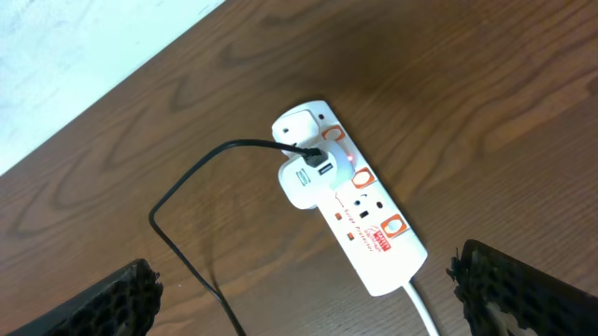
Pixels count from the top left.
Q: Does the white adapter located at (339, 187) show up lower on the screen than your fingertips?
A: no
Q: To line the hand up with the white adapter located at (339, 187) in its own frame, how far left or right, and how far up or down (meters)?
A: right 0.039 m, then down 0.064 m
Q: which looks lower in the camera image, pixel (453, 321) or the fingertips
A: pixel (453, 321)
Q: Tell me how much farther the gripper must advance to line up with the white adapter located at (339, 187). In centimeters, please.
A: around 17.8 cm
